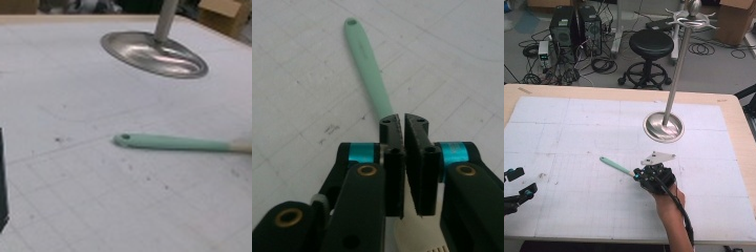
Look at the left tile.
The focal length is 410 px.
Q1. Estimate the real-world distance between the mint-green handle at (172,142) and the spot at pixel (166,226). Report lengths in mm. A rough figure will do. Answer in JSON.
A1. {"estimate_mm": 101}

Q2. distance from camera to the mint-green handle at (172,142) in mm? A rough figure will do. Answer in JSON.
A2. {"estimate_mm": 345}

Q3. Taking the spot at pixel (4,96) as the reference, how far behind it is the spot at pixel (207,19) in depth in mm? A rough figure will do. Answer in JSON.
A3. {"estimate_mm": 2629}

Q4. I'd like the distance from the camera to the spot at pixel (123,149). Report lengths in mm. A rough figure will do. Answer in JSON.
A4. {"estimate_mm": 326}

